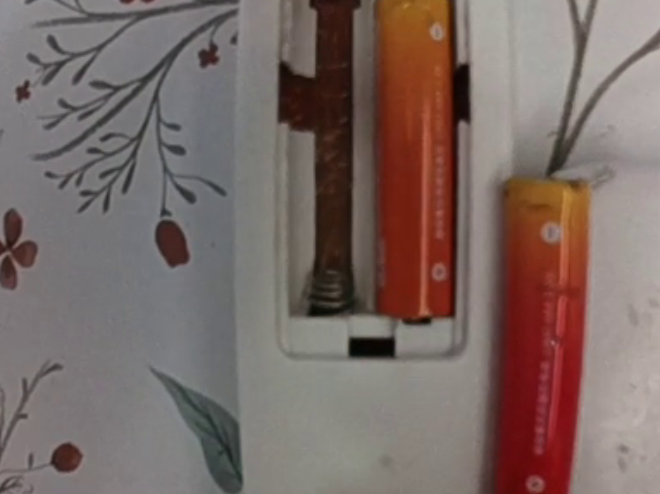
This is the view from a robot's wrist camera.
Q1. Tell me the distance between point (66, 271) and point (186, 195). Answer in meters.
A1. About 0.028 m apart.

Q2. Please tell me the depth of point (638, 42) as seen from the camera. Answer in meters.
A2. Looks like 0.084 m.

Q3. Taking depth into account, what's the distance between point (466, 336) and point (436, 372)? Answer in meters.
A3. 0.006 m

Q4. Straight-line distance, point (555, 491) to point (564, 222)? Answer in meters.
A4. About 0.034 m, straight-line.

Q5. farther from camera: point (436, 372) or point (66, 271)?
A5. It's point (66, 271).

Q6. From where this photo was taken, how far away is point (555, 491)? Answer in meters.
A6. Looks like 0.066 m.

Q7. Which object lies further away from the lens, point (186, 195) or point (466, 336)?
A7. It would be point (186, 195).

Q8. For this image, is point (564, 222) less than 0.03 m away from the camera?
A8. No.

